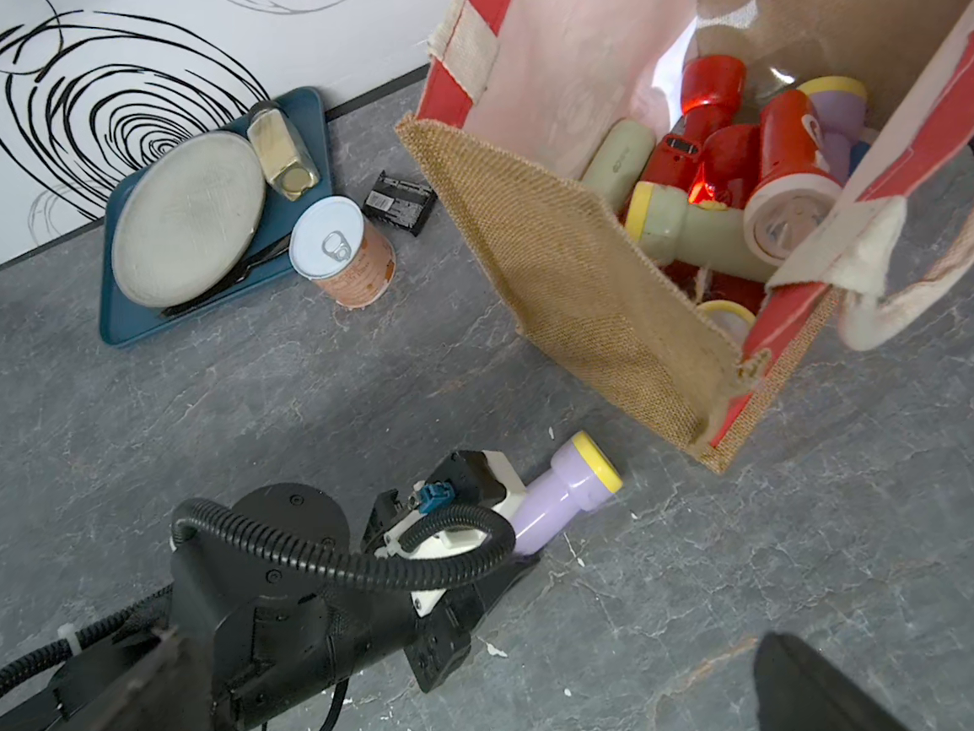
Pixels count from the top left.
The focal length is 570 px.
the pale green flashlight near (691, 227) approach depth from the gripper tips:
270 mm
the pale green flashlight near (691, 227) L/R of the fingertips:
Right
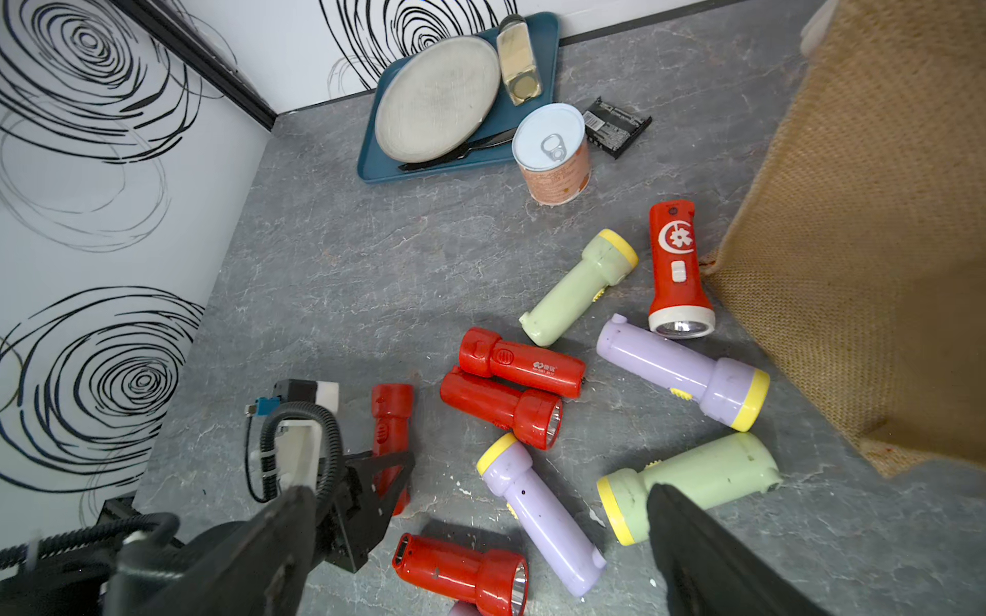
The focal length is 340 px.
the orange-red flashlight near (678, 272) approach depth from the gripper tips:
211 mm
the lilac flashlight near (539, 516) L/R of the fingertips:
Right
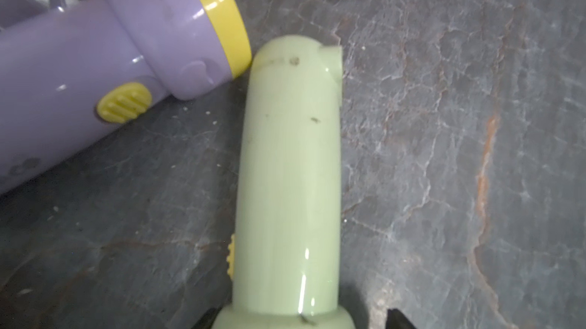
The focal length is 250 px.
the green flashlight near (290, 179) approach depth from the gripper tips:
7 mm
the lilac flashlight near (62, 82) L/R of the fingertips:
Left
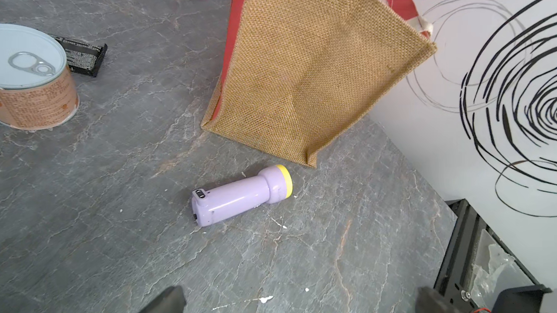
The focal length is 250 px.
the short tin near (20, 84) approach depth from the gripper tips:
166 mm
the lilac flashlight near (240, 195) L/R of the fingertips:
Left
